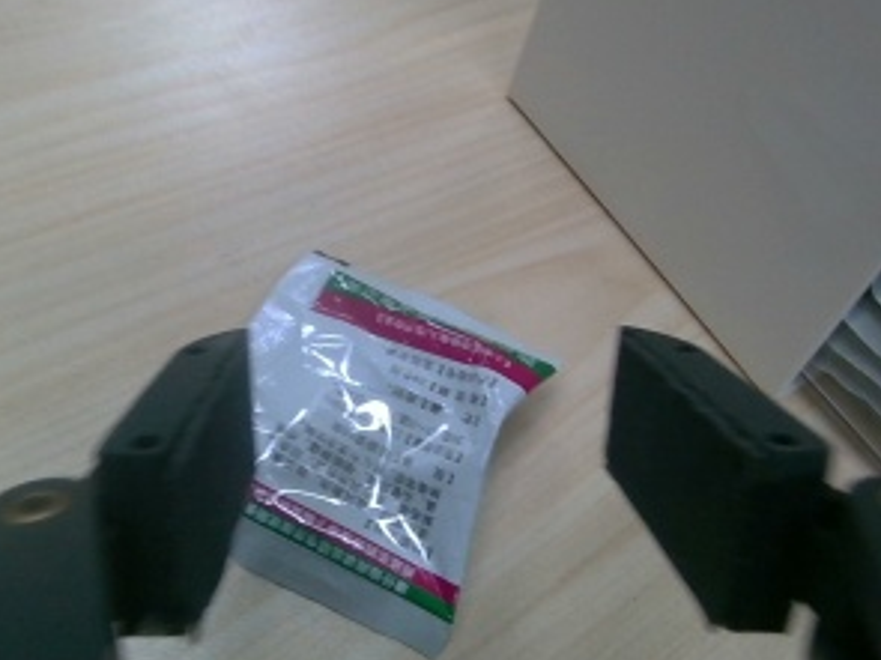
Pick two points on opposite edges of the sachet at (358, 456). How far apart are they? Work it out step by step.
True size ≈ 7.4 cm
Endpoints: (301, 594), (425, 297)
Size in pixels = sqrt((425 - 301)^2 + (594 - 297)^2) = 322 px
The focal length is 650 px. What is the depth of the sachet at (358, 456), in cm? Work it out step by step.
Distance = focal length * true size / size in pixels = 650 * 7.4 / 322 = 14.9 cm
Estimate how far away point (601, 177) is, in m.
0.191
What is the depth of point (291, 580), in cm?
13.2
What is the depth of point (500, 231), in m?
0.187
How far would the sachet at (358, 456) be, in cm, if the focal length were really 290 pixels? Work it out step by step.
Distance = focal length * true size / size in pixels = 290 * 7.4 / 322 = 6.7 cm
